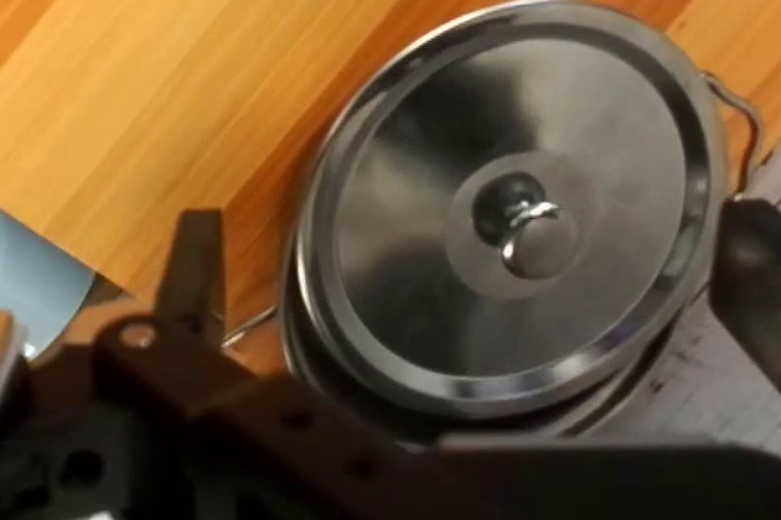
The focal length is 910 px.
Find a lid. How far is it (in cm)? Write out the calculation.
Pixel: (419, 312)
Edges: (450, 421), (574, 0)
Apparent size = sqrt((574 - 450)^2 + (421 - 0)^2) = 439 px
True size ≈ 9.7 cm
Distance = focal length * true size / apparent size = 910 * 9.7 / 439 = 20.1 cm
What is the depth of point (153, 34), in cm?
19.7
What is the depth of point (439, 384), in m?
0.206
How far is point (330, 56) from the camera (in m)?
0.208
